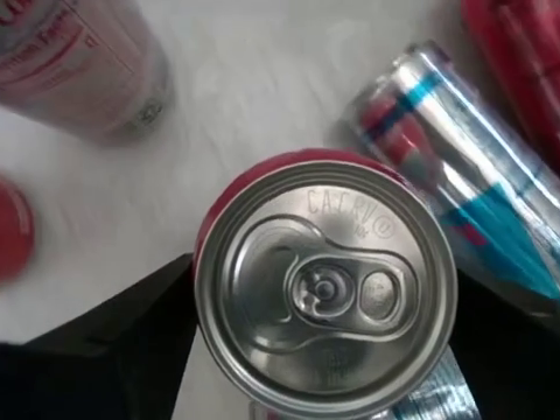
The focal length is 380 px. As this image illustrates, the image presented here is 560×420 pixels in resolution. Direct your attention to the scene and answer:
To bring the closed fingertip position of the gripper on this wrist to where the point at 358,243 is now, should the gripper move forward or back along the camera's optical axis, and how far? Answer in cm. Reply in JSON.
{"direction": "back", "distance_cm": 2.7}

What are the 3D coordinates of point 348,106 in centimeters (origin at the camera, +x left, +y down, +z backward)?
(-3.7, -5.6, -20.6)

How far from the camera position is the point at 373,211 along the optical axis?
8.3 centimetres

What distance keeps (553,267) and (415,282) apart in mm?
125

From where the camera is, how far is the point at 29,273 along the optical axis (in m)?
0.200

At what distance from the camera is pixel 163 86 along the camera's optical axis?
183 mm

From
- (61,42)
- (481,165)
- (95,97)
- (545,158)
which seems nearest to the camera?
(61,42)

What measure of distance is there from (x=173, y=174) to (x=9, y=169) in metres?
0.085

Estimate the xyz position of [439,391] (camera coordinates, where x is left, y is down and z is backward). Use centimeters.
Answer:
(-7.0, 7.9, -16.3)

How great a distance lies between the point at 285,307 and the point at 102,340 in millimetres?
37

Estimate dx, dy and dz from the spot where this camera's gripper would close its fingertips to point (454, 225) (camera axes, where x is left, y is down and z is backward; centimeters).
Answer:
(-6.9, -1.1, -6.7)

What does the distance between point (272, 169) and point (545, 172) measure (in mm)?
144

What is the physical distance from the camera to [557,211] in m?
0.163

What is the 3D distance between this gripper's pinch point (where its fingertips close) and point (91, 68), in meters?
0.097

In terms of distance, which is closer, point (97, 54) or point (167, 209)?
point (97, 54)

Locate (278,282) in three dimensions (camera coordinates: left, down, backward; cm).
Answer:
(0.0, 1.6, -8.2)

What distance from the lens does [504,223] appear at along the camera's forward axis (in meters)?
0.166

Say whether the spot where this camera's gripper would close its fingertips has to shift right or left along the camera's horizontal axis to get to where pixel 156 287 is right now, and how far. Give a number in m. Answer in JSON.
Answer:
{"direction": "left", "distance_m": 0.038}

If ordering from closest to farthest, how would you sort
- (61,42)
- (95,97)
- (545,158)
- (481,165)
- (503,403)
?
(503,403) → (61,42) → (95,97) → (481,165) → (545,158)

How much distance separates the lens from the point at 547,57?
0.546 ft

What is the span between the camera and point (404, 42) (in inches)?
8.14

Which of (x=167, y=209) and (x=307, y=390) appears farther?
(x=167, y=209)

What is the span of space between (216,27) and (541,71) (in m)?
0.162

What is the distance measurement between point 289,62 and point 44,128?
13.5 cm

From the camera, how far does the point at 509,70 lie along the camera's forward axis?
0.182 m

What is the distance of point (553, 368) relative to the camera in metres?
0.065
